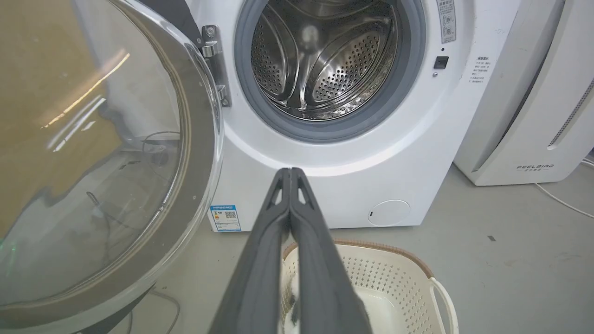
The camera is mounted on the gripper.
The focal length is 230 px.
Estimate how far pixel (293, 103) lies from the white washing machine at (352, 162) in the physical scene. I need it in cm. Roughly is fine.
Estimated: 40cm.
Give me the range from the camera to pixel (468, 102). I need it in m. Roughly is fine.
0.43m or so.
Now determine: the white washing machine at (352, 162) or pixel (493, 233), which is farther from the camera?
Pixel (493, 233) lies farther out.
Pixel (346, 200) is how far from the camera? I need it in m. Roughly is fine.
I'd estimate 0.59m.
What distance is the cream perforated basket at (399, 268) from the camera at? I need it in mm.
470mm, roughly.
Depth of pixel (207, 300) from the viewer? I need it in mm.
Somewhere near 535mm.
